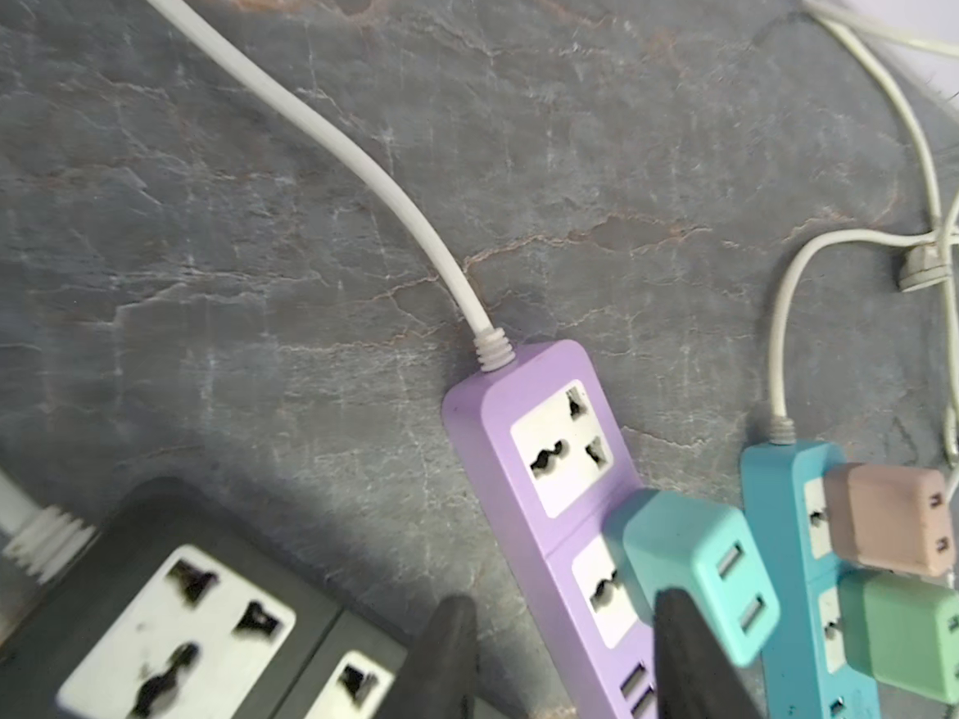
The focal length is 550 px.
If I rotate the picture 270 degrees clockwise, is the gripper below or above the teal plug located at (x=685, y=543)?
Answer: Below.
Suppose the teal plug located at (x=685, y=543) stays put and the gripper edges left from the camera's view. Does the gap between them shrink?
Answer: No.
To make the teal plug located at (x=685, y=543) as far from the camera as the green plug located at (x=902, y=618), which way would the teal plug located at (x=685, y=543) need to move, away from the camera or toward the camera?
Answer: Away from the camera.
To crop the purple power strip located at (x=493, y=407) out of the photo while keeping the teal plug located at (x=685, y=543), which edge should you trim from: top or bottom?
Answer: Top.
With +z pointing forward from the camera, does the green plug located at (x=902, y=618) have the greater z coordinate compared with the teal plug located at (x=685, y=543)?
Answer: Yes.
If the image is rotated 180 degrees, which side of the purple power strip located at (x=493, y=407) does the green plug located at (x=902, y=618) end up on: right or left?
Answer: Left.
